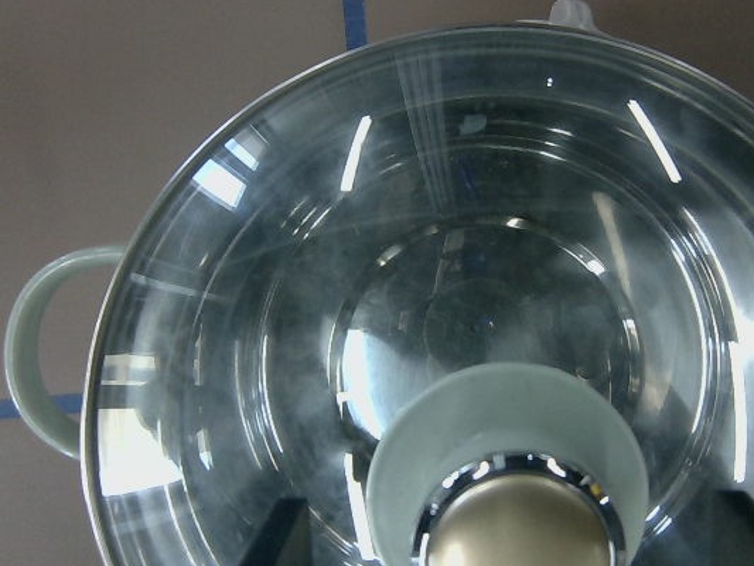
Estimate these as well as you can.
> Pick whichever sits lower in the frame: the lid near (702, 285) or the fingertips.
the fingertips
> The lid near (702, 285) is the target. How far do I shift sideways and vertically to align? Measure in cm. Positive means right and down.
(7.9, -4.4)
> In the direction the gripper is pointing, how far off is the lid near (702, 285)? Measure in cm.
8.8
